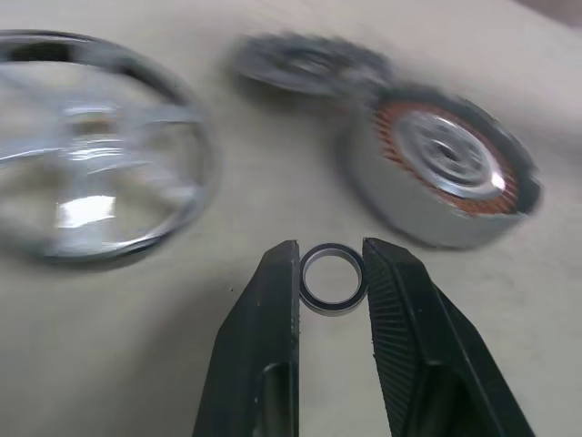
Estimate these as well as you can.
[request] Estimate the camera's range to the spot at pixel column 375, row 308.
Options: 29 millimeters | 83 millimeters | 49 millimeters
[reply] 83 millimeters
[request] In terms of depth, which comes first from the camera: the spot at pixel column 435, row 288 or the spot at pixel column 465, row 142?
Options: the spot at pixel column 465, row 142 | the spot at pixel column 435, row 288
[reply] the spot at pixel column 435, row 288
[request] Please tell me the depth of the spot at pixel column 384, row 337 as seen from the camera.
Options: 40 millimeters | 75 millimeters | 138 millimeters
[reply] 75 millimeters
